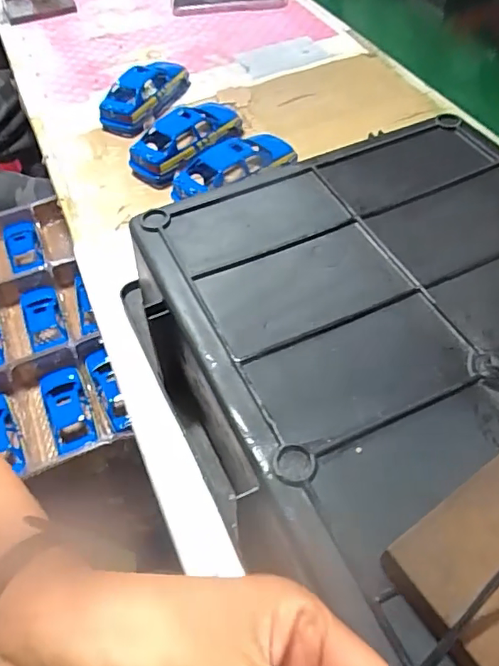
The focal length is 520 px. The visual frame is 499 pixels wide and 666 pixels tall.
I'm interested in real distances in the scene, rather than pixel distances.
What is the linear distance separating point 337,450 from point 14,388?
53.2cm

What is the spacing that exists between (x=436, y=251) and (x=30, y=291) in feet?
1.923

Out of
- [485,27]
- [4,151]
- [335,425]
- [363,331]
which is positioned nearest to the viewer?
[335,425]

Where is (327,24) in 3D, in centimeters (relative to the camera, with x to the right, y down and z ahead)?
(11.0, -43.6, 73.9)

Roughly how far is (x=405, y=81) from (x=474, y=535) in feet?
1.875

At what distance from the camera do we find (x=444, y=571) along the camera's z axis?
0.659 ft

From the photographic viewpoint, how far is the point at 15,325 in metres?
0.754

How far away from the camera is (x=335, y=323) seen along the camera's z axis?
0.299m

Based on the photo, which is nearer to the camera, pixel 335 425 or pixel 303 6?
pixel 335 425

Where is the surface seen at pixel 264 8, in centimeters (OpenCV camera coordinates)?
(2.3, -48.7, 78.5)

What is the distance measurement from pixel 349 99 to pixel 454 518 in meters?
0.521

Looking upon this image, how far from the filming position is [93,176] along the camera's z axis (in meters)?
0.550

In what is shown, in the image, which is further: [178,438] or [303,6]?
[303,6]

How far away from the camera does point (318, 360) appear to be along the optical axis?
28.3 cm

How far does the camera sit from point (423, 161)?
1.245ft

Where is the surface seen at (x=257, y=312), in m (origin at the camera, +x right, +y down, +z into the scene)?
(0.005, -0.012, 0.302)

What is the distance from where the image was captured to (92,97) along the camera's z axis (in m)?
0.641

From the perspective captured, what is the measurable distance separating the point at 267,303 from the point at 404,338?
0.262 ft

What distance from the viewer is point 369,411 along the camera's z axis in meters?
0.263

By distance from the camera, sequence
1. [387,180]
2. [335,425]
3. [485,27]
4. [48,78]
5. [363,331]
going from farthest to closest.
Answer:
[485,27], [48,78], [387,180], [363,331], [335,425]

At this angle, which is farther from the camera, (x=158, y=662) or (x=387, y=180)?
(x=387, y=180)

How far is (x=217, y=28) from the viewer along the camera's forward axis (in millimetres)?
747

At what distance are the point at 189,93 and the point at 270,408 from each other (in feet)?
1.731
